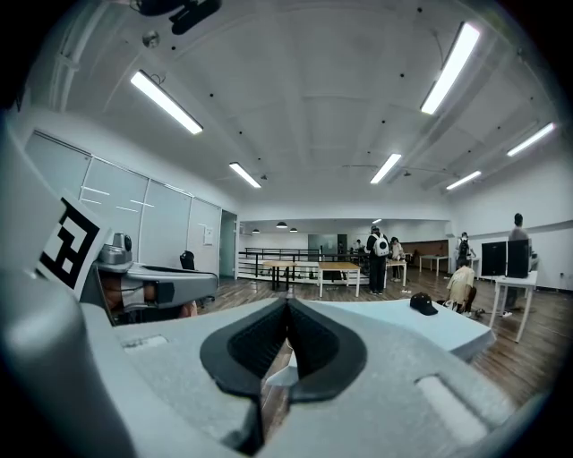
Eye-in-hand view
1. Are the camera and the surface at (365,299) separated by more than 2 m?
a. Yes
b. No
a
2. Okay, the surface at (288,158) versus the surface at (353,273): which one's closer to the camera?
a. the surface at (353,273)
b. the surface at (288,158)
b
3. what is distance of the surface at (296,294) to the camera
a. 1.5 m
b. 3.2 m
c. 0.7 m
d. 0.3 m
b
4. Give me the depth of the surface at (302,197).
a. 4.4 m
b. 6.7 m
c. 2.9 m
d. 10.3 m
a
5. Give the depth of the surface at (394,287) relative to the camera.
a. 6.7 m
b. 3.1 m
c. 14.5 m
b
6. the depth at the surface at (287,287)?
a. 3.6 m
b. 2.1 m
a
7. In the actual world, the surface at (287,287) is how far from the surface at (302,197)?
a. 2.9 m
b. 1.9 m
c. 4.3 m
a
